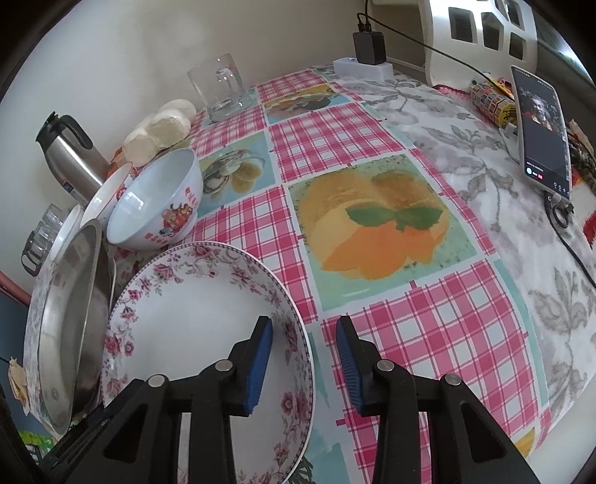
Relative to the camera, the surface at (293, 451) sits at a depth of 8 cm.
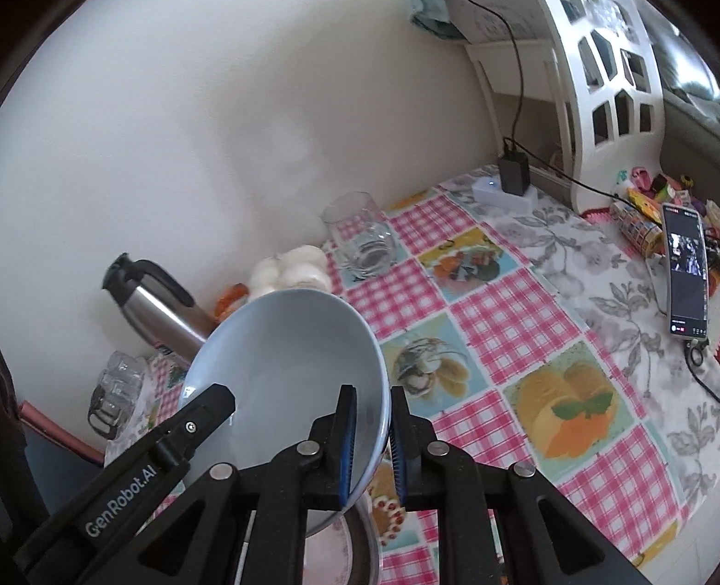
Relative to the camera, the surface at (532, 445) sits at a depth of 20 cm.
